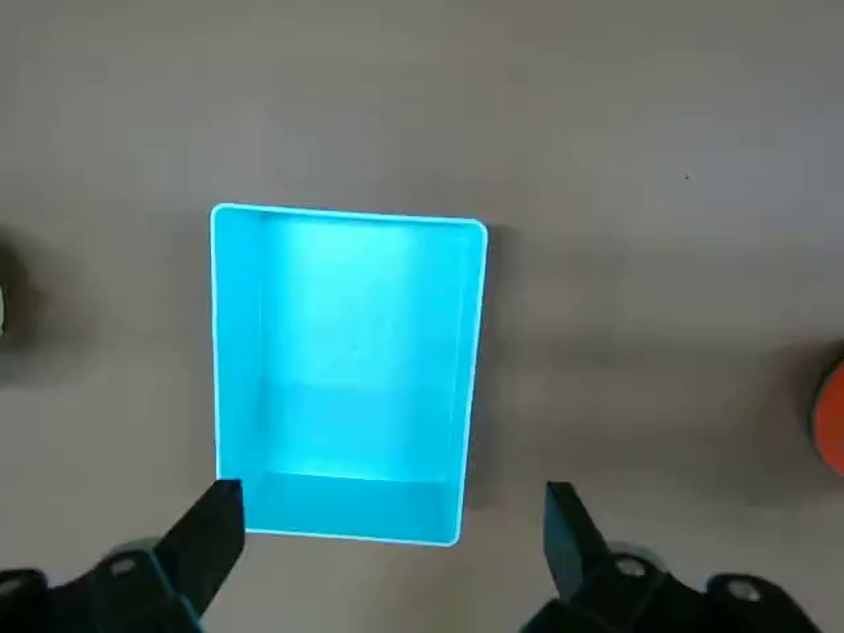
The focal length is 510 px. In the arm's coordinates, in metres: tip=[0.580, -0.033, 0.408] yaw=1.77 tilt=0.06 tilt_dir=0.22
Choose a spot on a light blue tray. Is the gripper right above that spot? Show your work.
Light blue tray: pixel (347, 313)
Spot straight below the gripper: (422, 299)
Gap right in the picture ≈ -0.081 m
Gap up in the picture ≈ -0.014 m
Picture right, in the arm's axes = (cos(yaw), sin(yaw)) = (cos(1.77), sin(1.77)) = (-0.198, 0.980)
Picture up, in the arm's axes = (-sin(yaw), cos(yaw)) = (-0.980, -0.198)
Move = gap right × picture right + gap up × picture up = -0.081 × (-0.198, 0.980) + (-0.014) × (-0.980, -0.198) = (0.030, -0.077) m
Goal = tip + move = (0.580, -0.033) + (0.030, -0.077) = (0.610, -0.110) m
Distance to move = √(0.030² + (-0.077)²) = 0.083 m
Lined up (within 0.02 m)? 0.083 ≥ 0.02, so no
